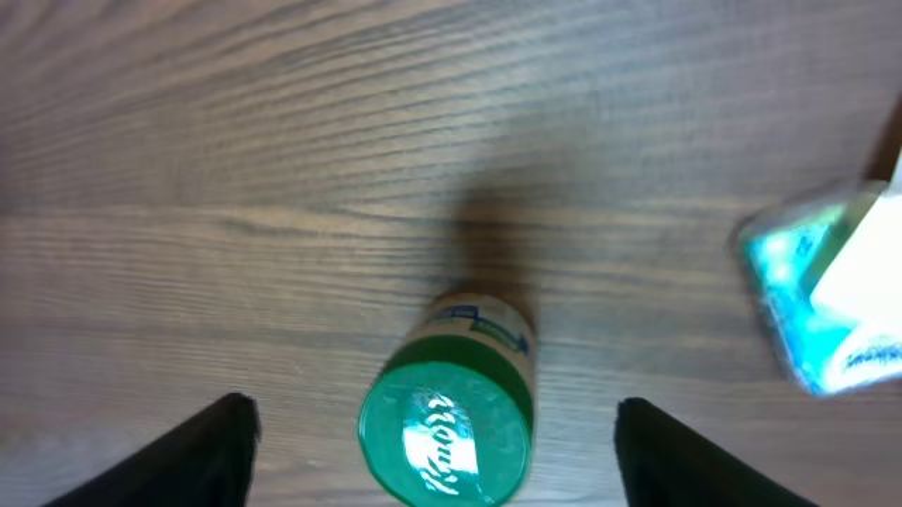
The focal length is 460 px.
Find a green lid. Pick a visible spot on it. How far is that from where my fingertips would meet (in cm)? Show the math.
Where the fingertips would meet: at (445, 418), depth ~ 9.5 cm
Green lid: at (446, 414), depth ~ 15.2 cm
Forward = object depth - fingertip depth = 15.2 - 9.5 = 5.7 cm
Right of the fingertips ~ 0.0 cm
Down from the fingertips ~ 2.0 cm
Straight-line distance = sqrt(forward**2 + right**2 + down**2) = sqrt(5.7**2 + 0.0**2 + 2.0**2) = 6.0 cm
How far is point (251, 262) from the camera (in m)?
0.26
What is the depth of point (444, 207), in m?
0.23
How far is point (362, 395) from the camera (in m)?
0.27
